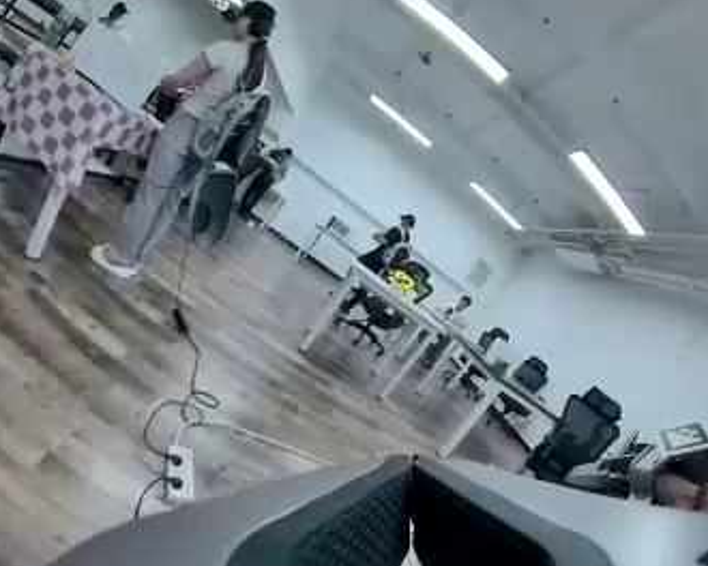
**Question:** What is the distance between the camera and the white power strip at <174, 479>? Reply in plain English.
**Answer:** Depth: 0.83 meters.

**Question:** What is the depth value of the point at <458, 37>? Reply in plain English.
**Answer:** About 2.32 meters from the camera.

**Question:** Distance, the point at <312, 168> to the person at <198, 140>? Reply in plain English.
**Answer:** roughly 4.05 meters

